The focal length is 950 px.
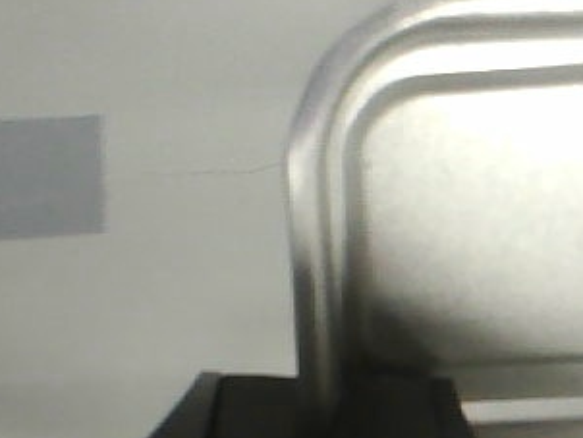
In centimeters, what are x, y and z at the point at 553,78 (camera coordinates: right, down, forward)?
(3.3, -1.8, 11.9)

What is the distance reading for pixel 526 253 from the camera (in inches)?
4.90

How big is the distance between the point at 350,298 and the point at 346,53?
0.099 ft

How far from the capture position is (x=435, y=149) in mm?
119

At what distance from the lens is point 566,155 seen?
4.85 inches

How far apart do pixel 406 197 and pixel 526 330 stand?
0.025 m

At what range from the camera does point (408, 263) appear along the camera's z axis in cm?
11.9

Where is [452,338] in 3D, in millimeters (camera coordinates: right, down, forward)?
(21, 16, 125)

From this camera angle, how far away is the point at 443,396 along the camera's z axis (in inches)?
4.19

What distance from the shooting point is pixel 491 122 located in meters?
0.120

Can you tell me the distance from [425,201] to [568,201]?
20mm

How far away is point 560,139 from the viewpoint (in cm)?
12.3

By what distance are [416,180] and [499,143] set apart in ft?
0.038

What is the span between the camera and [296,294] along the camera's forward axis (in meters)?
0.119

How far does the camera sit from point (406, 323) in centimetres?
12.1

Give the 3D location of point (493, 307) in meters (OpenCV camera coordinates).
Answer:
(0.027, 0.012, 0.125)
